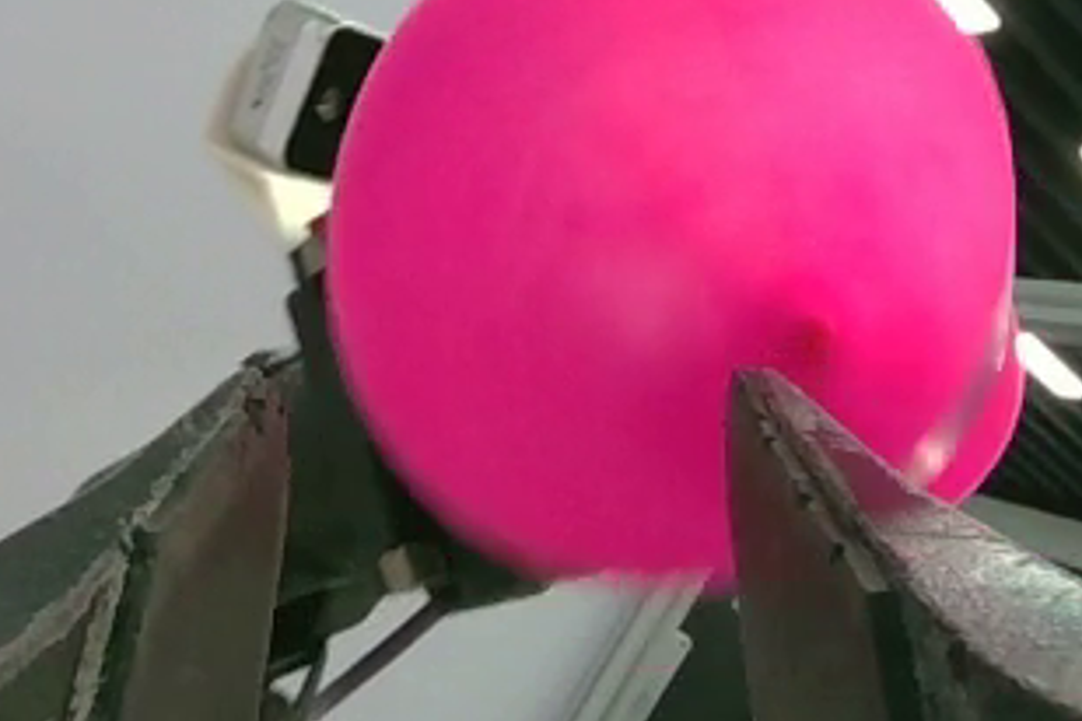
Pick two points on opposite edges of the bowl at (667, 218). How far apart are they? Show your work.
Physical size ≈ 8.1 cm
Edges: (329, 229), (1015, 215)
Apparent size = √((1015 - 329)² + (229 - 215)²) = 686 px
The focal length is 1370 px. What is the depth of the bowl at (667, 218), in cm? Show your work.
Depth = focal length × physical size / apparent size = 1370 × 8.1 / 686 = 16.2 cm
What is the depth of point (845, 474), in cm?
10.8
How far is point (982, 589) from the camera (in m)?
0.085
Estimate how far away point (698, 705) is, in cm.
116.5
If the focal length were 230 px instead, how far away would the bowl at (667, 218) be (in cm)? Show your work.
Depth = focal length × physical size / apparent size = 230 × 8.1 / 686 = 2.7 cm
